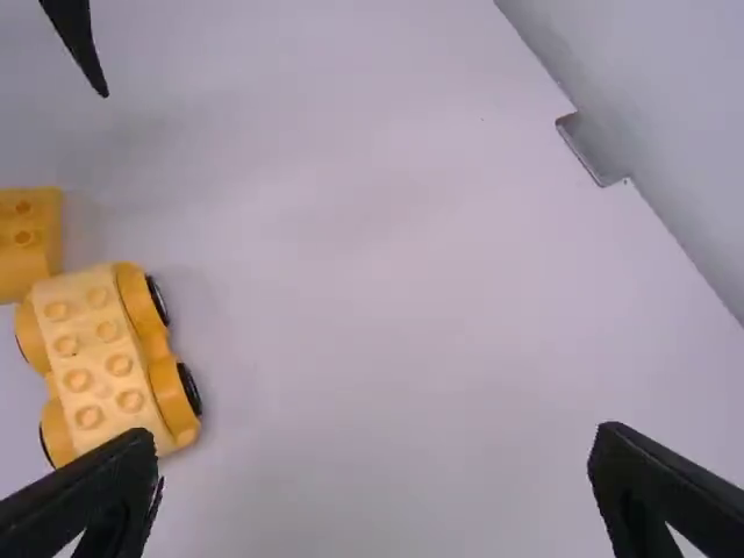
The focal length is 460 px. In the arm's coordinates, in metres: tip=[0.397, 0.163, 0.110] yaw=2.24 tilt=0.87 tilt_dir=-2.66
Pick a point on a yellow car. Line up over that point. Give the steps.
Yellow car: at (91, 326)
Where the gripper would land: (312, 466)
Gap right in the picture: about -0.102 m
Gap up in the picture: about 0.055 m
Picture right, in the arm's axes = (cos(yaw), sin(yaw)) = (cos(2.24), sin(2.24)) = (-0.620, 0.784)
Picture up, in the arm's axes = (-sin(yaw), cos(yaw)) = (-0.784, -0.620)
Move = gap right * picture right + gap up * picture up = -0.102 * (-0.620, 0.784) + 0.055 * (-0.784, -0.620) = (0.020, -0.114) m
Target = tip + move = (0.397, 0.163) + (0.020, -0.114) = (0.417, 0.049) m
Distance to move = sqrt(0.020^2 + (-0.114)^2) = 0.116 m
Lined up before moving (within 0.02 m)? 0.116 >= 0.02, so no
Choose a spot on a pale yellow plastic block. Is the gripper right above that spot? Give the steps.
Pale yellow plastic block: at (29, 212)
Where the gripper would land: (312, 466)
Gap right in the picture: about -0.150 m
Gap up in the picture: about 0.117 m
Picture right, in the arm's axes = (cos(yaw), sin(yaw)) = (cos(2.24), sin(2.24)) = (-0.620, 0.784)
Picture up, in the arm's axes = (-sin(yaw), cos(yaw)) = (-0.784, -0.620)
Move = gap right * picture right + gap up * picture up = -0.150 * (-0.620, 0.784) + 0.117 * (-0.784, -0.620) = (0.001, -0.190) m
Target = tip + move = (0.397, 0.163) + (0.001, -0.190) = (0.398, -0.027) m
Distance to move = sqrt(0.001^2 + (-0.190)^2) = 0.190 m
Lined up (within 0.02 m)? 0.190 >= 0.02, so no
